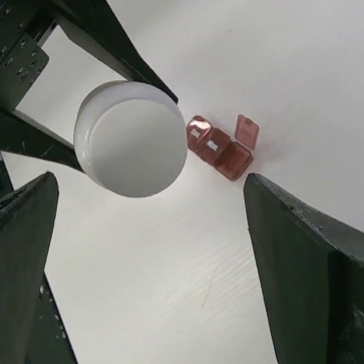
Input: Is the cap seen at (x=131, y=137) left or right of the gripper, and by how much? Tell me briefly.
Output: That's 0.007 m left.
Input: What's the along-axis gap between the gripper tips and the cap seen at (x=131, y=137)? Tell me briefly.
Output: Roughly 0.012 m.
